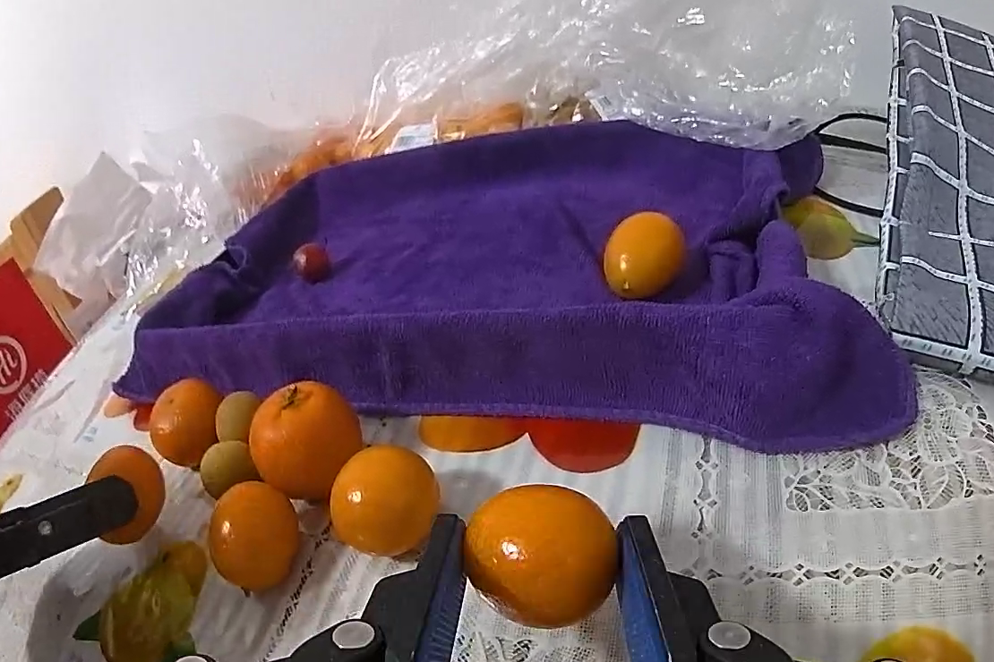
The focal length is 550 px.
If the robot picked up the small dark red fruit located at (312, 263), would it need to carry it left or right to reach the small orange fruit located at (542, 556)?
right
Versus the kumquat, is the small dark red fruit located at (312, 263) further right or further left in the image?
left
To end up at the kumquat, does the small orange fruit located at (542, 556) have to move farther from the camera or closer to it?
farther
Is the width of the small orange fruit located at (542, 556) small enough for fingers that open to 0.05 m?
Yep
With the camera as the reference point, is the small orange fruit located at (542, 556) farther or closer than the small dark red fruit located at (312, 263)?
closer
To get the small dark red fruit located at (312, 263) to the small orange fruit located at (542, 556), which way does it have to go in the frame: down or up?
down
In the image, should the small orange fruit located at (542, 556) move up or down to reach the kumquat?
up
